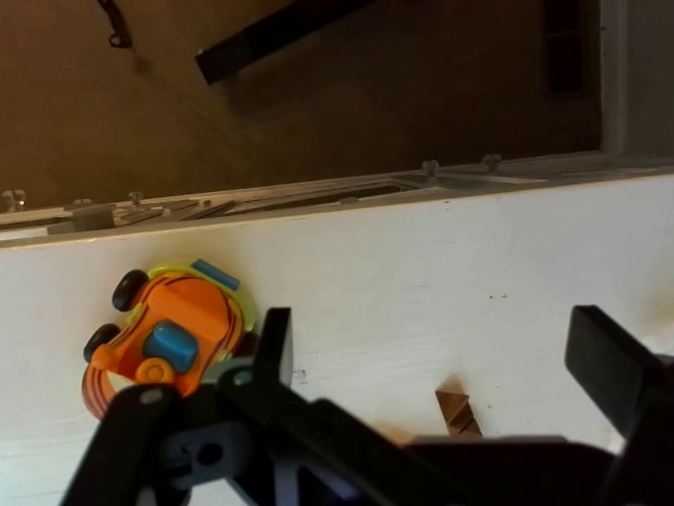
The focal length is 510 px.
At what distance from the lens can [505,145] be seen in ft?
4.72

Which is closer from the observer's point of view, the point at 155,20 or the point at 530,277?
the point at 530,277

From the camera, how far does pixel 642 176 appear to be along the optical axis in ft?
1.14

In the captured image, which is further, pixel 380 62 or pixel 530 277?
pixel 380 62

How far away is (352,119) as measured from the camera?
4.582 feet

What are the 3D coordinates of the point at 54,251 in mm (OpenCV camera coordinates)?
(-189, -1, 344)

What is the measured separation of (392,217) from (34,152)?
136.7cm

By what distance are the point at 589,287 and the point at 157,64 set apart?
4.242 ft

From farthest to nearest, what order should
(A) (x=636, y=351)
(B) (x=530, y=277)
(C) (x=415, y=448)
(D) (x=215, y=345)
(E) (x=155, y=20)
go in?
1. (E) (x=155, y=20)
2. (B) (x=530, y=277)
3. (D) (x=215, y=345)
4. (A) (x=636, y=351)
5. (C) (x=415, y=448)

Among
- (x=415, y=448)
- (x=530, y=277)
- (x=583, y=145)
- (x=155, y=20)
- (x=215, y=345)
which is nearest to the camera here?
(x=415, y=448)

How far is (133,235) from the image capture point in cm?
34.4

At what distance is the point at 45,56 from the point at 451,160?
1110 mm

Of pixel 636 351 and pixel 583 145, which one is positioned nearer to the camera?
pixel 636 351

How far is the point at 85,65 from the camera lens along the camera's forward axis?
1.35 m

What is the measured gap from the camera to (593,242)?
0.35m

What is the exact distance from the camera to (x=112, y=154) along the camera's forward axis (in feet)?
4.57

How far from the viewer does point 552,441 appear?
98 millimetres

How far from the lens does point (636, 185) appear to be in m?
0.34

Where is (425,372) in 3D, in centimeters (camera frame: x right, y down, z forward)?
(6.3, 8.5, 36.6)

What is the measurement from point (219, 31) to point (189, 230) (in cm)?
116.2

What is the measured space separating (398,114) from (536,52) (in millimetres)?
407

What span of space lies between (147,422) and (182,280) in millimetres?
211

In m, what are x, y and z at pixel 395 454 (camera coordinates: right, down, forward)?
(0.010, 0.033, 0.085)
